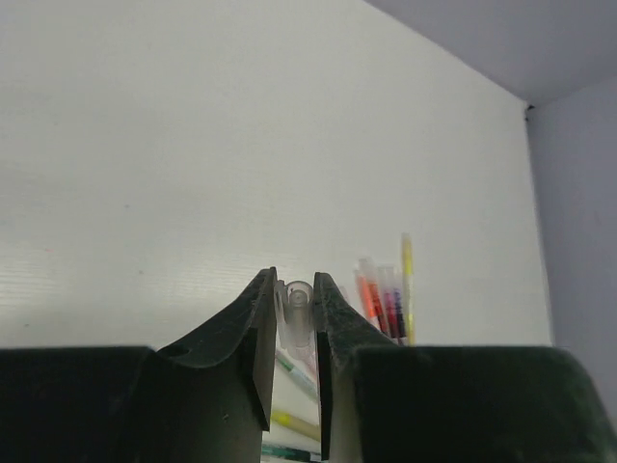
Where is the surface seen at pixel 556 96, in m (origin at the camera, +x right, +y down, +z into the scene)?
(0.495, -0.282, 0.752)

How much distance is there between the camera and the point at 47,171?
26.3 cm

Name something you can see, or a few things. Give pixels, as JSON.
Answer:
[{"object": "clear pen cap", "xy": [296, 311]}]

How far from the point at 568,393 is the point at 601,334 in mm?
822

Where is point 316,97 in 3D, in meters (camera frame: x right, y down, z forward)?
(0.006, -0.157, 0.424)

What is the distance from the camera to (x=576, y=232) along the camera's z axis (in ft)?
2.329

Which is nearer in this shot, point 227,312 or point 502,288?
point 227,312

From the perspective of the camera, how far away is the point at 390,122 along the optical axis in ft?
1.630

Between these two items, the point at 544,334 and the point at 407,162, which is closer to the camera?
the point at 407,162

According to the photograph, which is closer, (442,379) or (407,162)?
(442,379)

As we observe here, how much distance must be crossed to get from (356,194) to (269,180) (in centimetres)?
11.5

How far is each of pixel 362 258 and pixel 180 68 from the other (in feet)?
0.864

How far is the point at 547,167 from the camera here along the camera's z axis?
762 millimetres

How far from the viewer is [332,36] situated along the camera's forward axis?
456 mm

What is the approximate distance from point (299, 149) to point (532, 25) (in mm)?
447

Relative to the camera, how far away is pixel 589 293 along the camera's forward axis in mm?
686

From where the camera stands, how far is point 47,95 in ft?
0.885

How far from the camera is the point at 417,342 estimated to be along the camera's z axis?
1.510 ft
